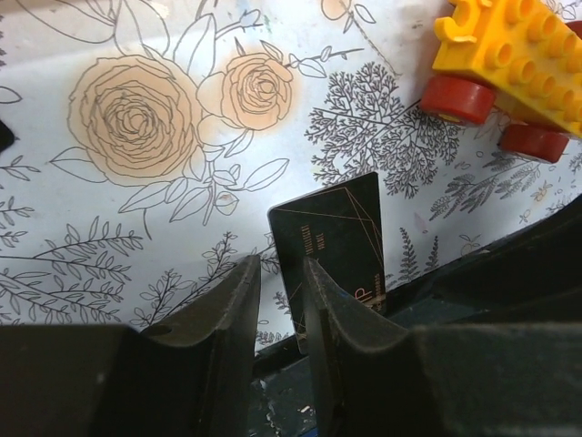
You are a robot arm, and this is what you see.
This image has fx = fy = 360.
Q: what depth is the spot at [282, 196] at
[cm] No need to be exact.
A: about 15 centimetres
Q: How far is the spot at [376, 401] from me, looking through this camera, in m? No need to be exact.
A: about 0.05 metres
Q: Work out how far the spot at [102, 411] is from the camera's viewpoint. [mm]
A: about 31 millimetres
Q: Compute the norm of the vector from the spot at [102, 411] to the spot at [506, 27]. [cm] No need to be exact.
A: about 16 centimetres
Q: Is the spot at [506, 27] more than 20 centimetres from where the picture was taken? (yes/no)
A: no
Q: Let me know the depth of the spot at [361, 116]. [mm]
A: about 147 millimetres
